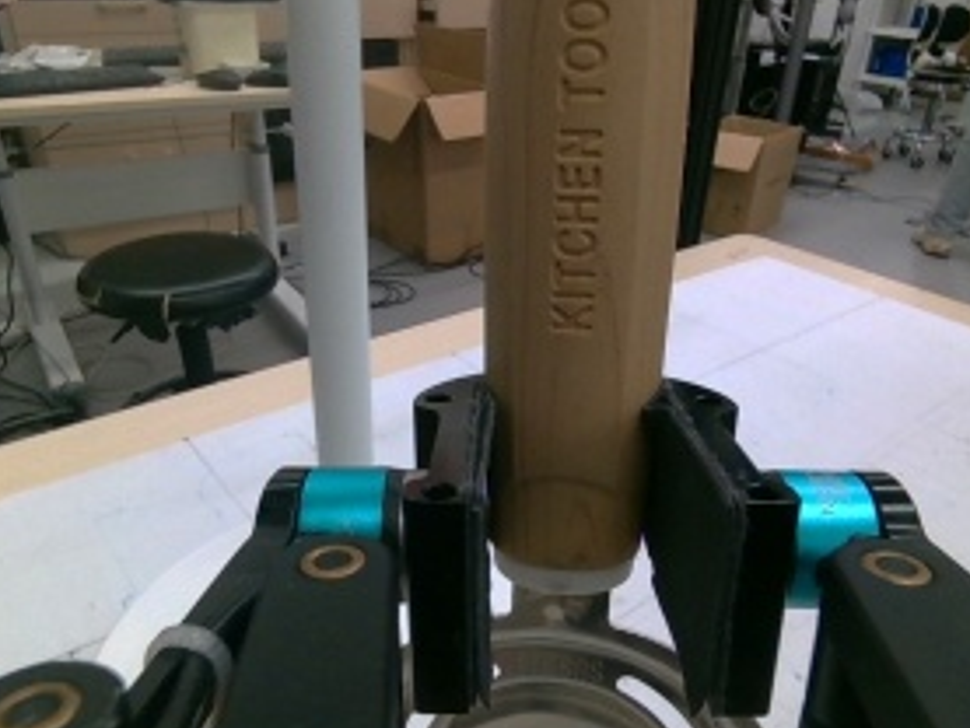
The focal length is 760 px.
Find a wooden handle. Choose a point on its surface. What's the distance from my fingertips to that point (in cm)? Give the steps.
Where the fingertips would meet: at (563, 448), depth ≈ 11.2 cm
Wooden handle: at (576, 264), depth ≈ 9.1 cm
Ahead = object depth - fingertip depth = 9.1 - 11.2 = -2.1 cm
Right of the fingertips ≈ -0.1 cm
Down from the fingertips ≈ -2.3 cm
Straight-line distance = sqrt(ahead^2 + right^2 + down^2) = sqrt((-2.1)^2 + (-0.1)^2 + (-2.3)^2) = 3.1 cm
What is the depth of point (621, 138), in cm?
8.6
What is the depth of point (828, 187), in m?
3.412
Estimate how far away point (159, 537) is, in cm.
37.2
